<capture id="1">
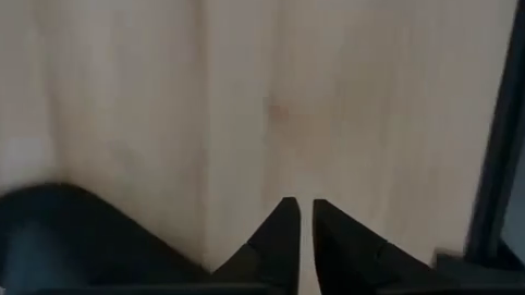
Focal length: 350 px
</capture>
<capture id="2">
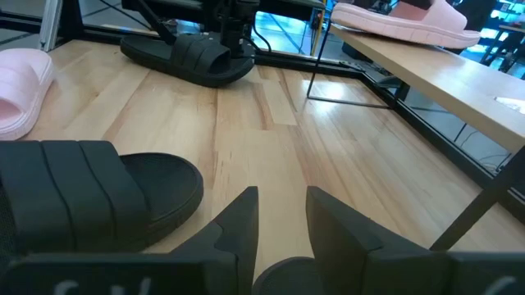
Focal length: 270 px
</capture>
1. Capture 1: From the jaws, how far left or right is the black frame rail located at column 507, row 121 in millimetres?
143 right
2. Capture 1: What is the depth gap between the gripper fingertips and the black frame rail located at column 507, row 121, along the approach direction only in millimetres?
129
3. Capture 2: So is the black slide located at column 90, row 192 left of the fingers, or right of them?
left
